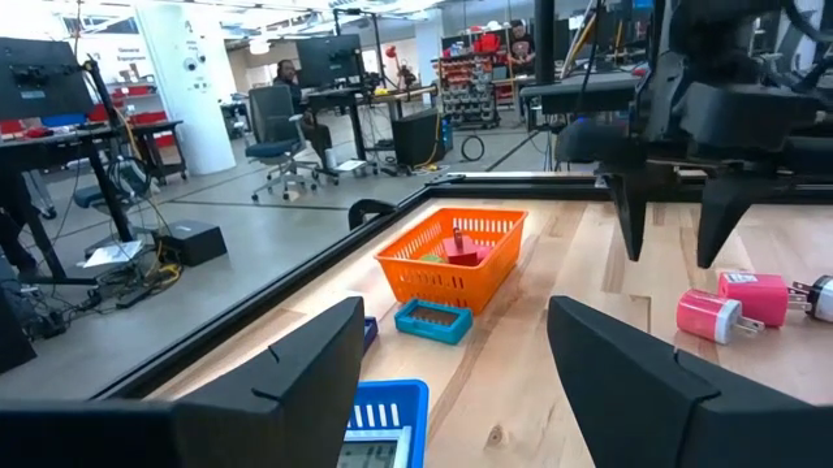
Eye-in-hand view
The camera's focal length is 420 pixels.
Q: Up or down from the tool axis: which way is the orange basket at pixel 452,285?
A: Down.
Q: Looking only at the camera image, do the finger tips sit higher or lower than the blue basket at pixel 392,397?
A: Higher.
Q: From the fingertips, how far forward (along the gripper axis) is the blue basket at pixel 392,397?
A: 9.6 cm.
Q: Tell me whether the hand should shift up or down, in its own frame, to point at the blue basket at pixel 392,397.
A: Down.
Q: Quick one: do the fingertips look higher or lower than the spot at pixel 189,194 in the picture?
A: Lower.
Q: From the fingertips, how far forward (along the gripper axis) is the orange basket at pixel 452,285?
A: 25.2 cm.
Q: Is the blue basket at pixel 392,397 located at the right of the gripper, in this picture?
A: No.
